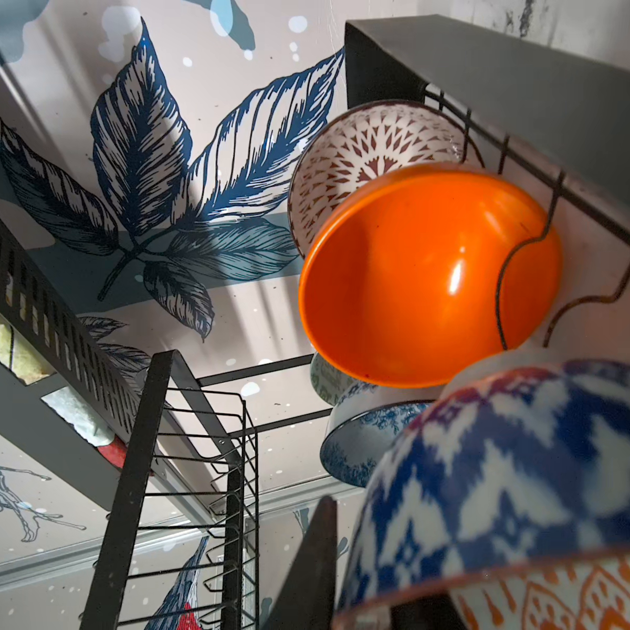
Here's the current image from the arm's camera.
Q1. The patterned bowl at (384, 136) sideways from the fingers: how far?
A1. right: 0.015 metres

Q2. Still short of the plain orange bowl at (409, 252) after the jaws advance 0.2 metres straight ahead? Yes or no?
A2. no

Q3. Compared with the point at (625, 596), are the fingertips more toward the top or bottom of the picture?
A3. top

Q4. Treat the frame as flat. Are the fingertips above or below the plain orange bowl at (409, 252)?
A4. below

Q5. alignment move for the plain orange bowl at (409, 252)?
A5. right: 0.022 metres, up: 0.038 metres

